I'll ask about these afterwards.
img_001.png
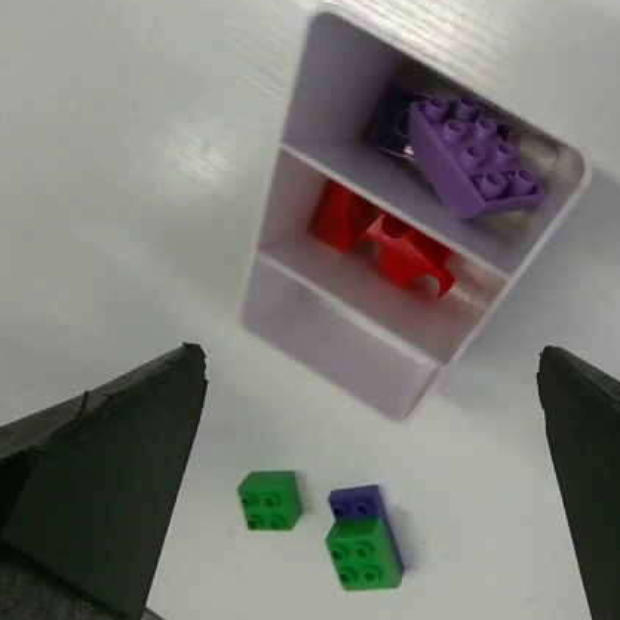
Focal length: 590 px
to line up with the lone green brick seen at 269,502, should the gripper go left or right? Left.
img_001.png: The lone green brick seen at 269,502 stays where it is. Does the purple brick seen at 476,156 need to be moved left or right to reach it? Left.
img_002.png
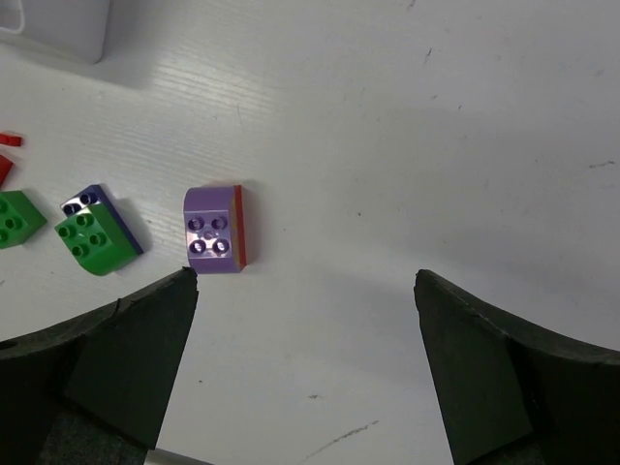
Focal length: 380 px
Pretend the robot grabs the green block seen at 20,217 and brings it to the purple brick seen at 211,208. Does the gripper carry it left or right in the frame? Right.
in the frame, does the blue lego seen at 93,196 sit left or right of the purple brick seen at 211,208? Left.
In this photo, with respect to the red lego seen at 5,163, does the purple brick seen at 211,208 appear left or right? Right.
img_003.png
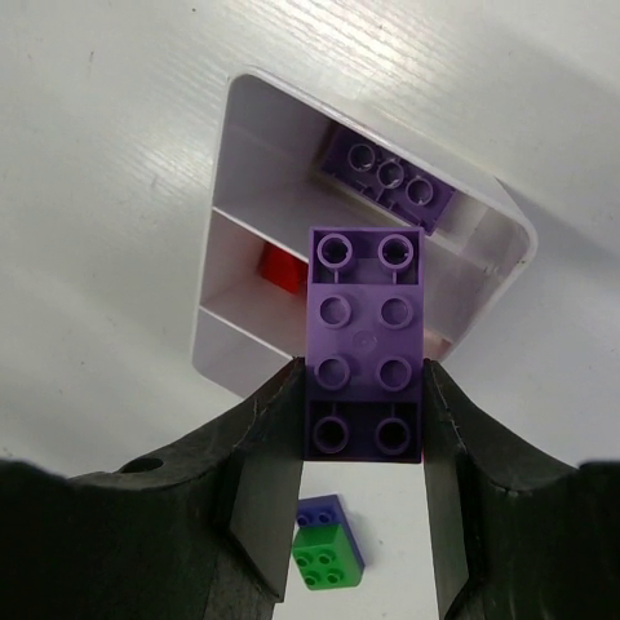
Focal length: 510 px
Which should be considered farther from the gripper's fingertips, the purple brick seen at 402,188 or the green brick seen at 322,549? The green brick.
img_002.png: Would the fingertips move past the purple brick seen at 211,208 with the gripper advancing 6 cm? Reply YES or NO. NO.
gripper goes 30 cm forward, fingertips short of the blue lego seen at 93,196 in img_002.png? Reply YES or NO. NO.
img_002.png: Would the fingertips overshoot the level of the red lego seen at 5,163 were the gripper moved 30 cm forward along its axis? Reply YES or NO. YES.
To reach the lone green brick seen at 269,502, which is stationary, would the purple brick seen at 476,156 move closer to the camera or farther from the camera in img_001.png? Farther.
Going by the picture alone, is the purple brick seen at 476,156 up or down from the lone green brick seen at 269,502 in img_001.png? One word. Up.
